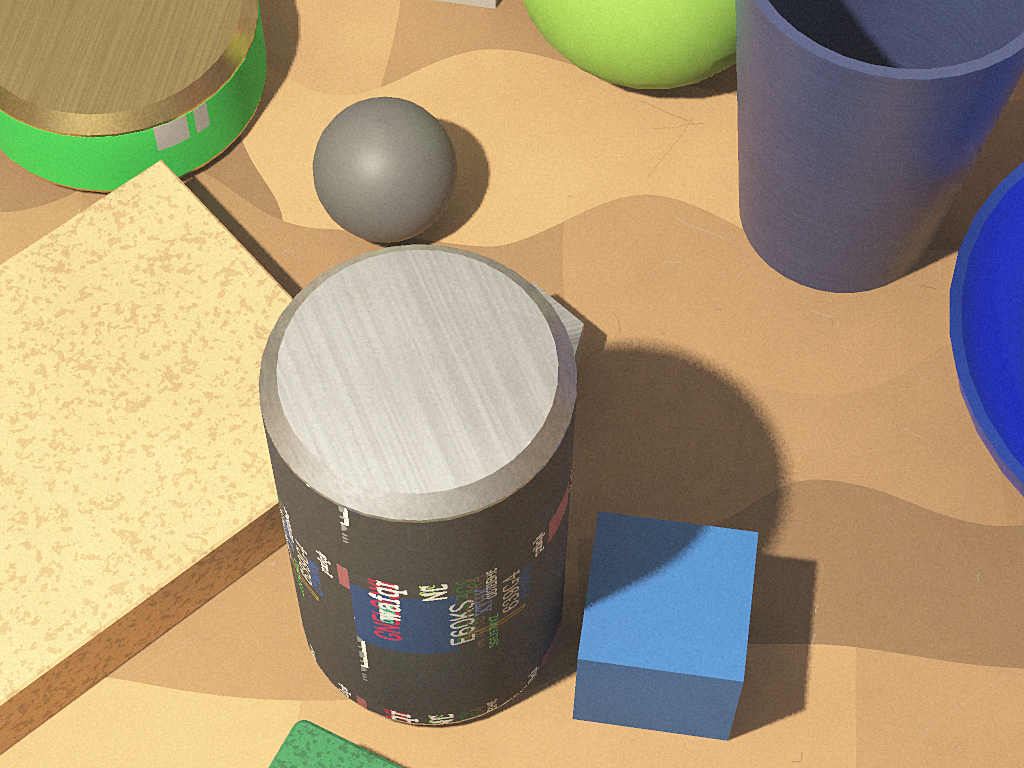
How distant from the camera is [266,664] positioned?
1.775 feet

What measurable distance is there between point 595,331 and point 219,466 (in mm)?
114

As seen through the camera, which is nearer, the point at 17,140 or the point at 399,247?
the point at 399,247

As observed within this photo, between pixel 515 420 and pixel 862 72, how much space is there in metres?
0.127

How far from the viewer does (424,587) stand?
1.502 ft

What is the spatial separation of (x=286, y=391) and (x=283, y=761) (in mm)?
100

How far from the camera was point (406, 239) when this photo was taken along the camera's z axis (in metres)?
0.605

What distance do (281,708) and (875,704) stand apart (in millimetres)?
148

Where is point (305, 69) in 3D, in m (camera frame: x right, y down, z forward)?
(-0.061, -0.093, 0.634)

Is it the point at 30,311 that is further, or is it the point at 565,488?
the point at 30,311

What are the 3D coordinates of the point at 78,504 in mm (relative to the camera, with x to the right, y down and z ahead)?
(-108, 30, 535)

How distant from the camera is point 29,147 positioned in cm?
59.7

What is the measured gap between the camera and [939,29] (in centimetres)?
57.5

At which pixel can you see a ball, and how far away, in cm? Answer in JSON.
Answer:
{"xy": [385, 169], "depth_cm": 57.2}

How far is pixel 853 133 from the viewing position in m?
0.520

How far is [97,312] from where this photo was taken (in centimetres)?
56.3

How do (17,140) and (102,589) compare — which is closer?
(102,589)

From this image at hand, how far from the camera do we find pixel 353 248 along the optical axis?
1.979ft
